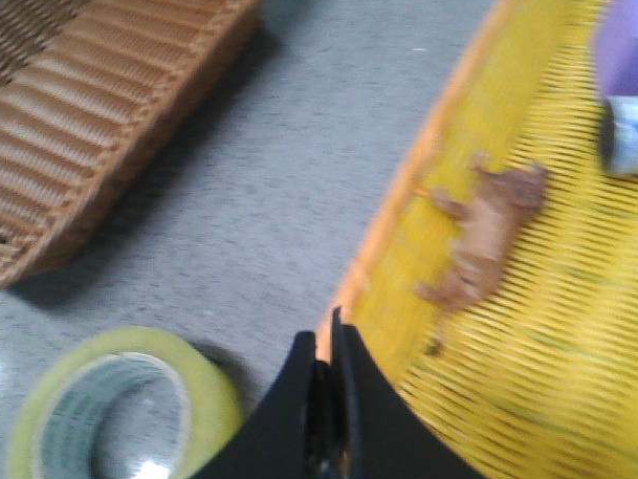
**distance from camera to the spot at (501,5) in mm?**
The camera's distance to the spot at (501,5) comes out to 320 mm.

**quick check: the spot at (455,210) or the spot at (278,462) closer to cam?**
Weighing the spot at (455,210) against the spot at (278,462) for camera distance, the nearer is the spot at (278,462).

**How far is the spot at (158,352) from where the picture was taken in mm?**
The camera sees the spot at (158,352) at a depth of 279 mm.

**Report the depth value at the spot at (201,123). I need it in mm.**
The camera sees the spot at (201,123) at a depth of 411 mm.

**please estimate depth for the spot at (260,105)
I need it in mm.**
The distance between the lens and the spot at (260,105) is 412 mm.

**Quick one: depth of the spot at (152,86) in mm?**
The picture puts the spot at (152,86) at a depth of 422 mm.

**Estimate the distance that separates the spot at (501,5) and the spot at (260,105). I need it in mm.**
Measured point to point, the spot at (501,5) and the spot at (260,105) are 188 mm apart.

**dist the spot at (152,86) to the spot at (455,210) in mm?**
Taking depth into account, the spot at (152,86) and the spot at (455,210) are 272 mm apart.

